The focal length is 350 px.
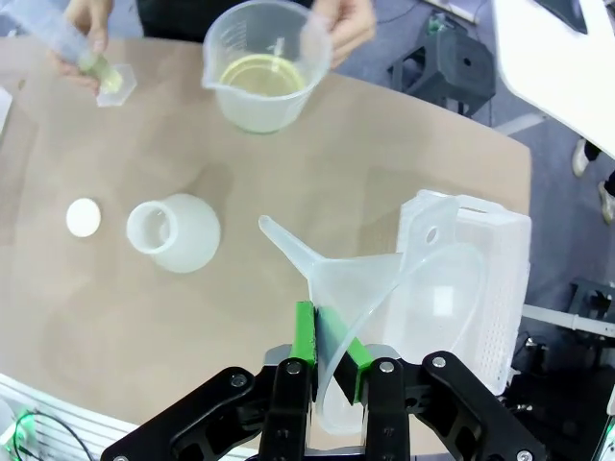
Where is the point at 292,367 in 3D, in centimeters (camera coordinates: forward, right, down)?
(10.2, -0.5, 4.0)

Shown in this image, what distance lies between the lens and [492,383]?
47.6 centimetres

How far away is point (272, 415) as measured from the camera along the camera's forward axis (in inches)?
3.20

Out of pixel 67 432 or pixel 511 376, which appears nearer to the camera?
pixel 67 432

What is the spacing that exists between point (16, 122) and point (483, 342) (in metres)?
0.86

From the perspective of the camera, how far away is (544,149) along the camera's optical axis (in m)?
1.66

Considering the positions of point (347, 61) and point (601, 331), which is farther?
point (347, 61)

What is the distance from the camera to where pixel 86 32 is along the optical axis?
11.65 inches

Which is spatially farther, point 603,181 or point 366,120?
point 603,181

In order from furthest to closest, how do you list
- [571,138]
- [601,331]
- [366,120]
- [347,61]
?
[571,138]
[347,61]
[601,331]
[366,120]

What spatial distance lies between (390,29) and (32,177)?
1.66 metres

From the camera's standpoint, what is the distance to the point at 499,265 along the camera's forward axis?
0.53 metres

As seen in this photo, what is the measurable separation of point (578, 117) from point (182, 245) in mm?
867

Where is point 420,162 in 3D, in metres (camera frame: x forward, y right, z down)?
(0.522, 0.173, -0.116)

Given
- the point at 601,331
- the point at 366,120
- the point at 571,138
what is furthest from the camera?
the point at 571,138

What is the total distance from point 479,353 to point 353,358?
20.63 inches

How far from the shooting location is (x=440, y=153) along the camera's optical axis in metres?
0.53

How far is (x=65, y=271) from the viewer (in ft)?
1.37

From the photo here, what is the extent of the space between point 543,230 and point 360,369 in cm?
199.1

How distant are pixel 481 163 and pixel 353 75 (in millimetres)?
1096

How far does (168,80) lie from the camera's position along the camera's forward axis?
45.4 centimetres

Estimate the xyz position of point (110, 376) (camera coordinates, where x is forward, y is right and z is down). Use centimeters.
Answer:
(42.4, -29.2, 20.6)

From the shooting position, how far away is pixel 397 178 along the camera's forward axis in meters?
0.51
